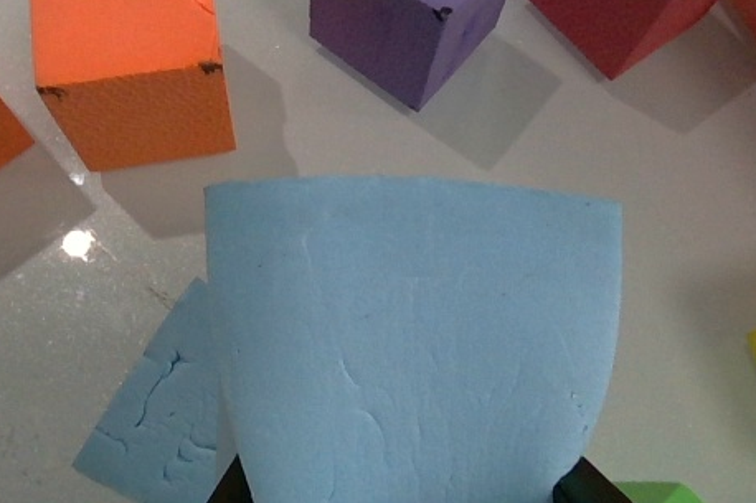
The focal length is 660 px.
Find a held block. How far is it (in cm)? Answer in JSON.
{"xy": [415, 399], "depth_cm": 8.1}
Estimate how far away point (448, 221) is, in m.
0.08
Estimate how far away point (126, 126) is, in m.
0.23
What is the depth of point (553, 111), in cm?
28.2
